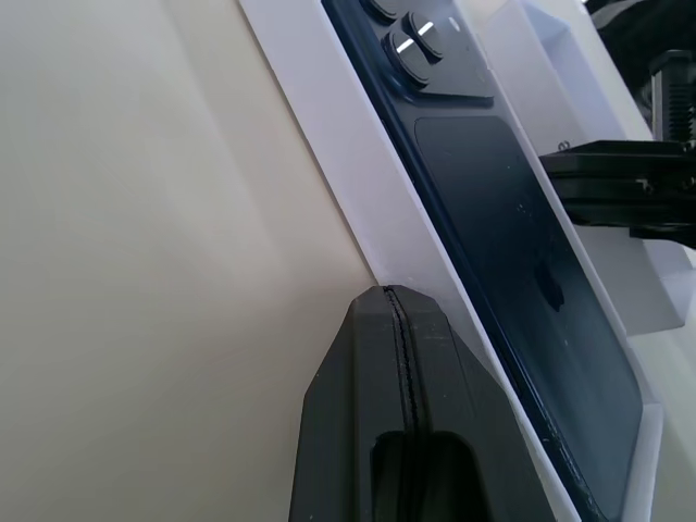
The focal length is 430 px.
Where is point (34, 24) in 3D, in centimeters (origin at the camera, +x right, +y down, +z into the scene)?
(-6.0, -4.6, 8.0)

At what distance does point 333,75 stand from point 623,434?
124mm

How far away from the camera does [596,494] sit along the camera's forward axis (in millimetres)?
93

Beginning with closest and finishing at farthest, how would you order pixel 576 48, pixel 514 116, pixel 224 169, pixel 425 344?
1. pixel 425 344
2. pixel 224 169
3. pixel 514 116
4. pixel 576 48

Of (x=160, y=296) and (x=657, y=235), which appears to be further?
(x=657, y=235)

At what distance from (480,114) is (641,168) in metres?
0.07

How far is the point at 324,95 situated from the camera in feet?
0.33

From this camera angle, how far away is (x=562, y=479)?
88 mm

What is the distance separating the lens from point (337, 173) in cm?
10.4

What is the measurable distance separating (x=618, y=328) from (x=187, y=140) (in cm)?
14.9

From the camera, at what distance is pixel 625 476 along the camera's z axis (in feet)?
0.36

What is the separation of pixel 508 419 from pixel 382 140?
0.06m

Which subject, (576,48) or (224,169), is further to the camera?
(576,48)

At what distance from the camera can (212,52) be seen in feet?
0.34

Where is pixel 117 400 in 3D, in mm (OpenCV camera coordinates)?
(-38, 22, 69)

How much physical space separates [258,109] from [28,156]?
5.3cm

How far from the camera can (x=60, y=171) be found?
74 mm

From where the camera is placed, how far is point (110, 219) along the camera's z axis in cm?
7.7

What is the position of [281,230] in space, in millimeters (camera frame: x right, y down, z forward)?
(-15, -8, 98)

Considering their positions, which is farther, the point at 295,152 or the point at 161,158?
the point at 295,152

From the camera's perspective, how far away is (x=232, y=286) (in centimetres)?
8.7

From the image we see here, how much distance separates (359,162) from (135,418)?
0.225 ft

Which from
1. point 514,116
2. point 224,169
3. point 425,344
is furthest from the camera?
point 514,116
